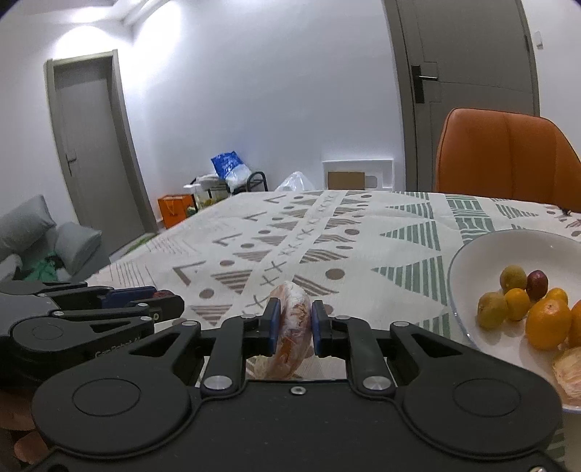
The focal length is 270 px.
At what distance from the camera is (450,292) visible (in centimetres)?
15.9

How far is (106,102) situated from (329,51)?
7.027ft

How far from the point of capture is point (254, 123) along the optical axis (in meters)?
1.79

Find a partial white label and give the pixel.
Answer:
[116,350]

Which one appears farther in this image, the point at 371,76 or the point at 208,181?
the point at 208,181

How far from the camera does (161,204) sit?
2.40 metres

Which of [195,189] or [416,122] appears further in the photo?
[195,189]

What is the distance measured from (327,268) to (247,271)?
0.280 ft

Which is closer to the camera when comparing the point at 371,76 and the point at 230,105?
the point at 371,76

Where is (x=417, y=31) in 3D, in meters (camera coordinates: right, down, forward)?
(0.670, -1.173, 1.075)

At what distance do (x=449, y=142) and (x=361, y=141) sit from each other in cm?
108.5

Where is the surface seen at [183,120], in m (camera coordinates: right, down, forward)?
(-0.981, -1.023, 2.023)

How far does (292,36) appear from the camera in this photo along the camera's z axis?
1.38 meters

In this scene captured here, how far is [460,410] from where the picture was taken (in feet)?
0.14

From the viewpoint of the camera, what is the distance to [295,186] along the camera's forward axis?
166.0cm

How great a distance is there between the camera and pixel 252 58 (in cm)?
155.1

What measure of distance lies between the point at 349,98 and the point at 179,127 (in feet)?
4.88

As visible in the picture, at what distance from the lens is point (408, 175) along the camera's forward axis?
4.988 ft
